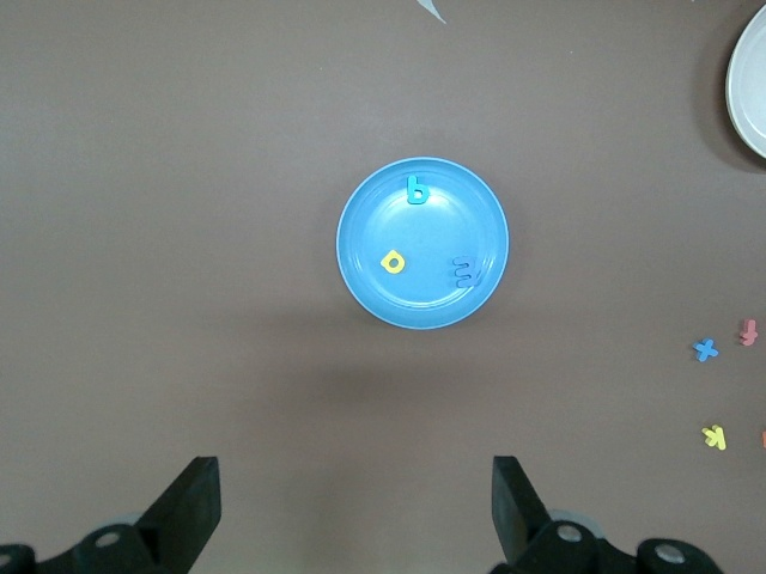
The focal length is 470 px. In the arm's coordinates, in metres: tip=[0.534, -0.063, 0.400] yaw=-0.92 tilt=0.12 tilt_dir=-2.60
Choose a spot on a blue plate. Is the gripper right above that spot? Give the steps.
Blue plate: at (424, 244)
Going straight down, the gripper lands at: (382, 276)
Gap right in the picture ≈ 0.050 m
Gap up in the picture ≈ 0.037 m
Picture right, in the arm's axes = (cos(yaw), sin(yaw)) = (cos(-0.92), sin(-0.92)) = (0.606, -0.796)
Picture up, in the arm's axes = (-sin(yaw), cos(yaw)) = (0.796, 0.606)
Move = gap right * picture right + gap up * picture up = 0.050 * (0.606, -0.796) + 0.037 * (0.796, 0.606) = (0.060, -0.017) m
New position = tip + move = (0.534, -0.063) + (0.060, -0.017) = (0.594, -0.080) m
Distance to move = sqrt(0.060^2 + (-0.017)^2) = 0.062 m
Lined up (within 0.02 m)? 0.062 >= 0.02, so no
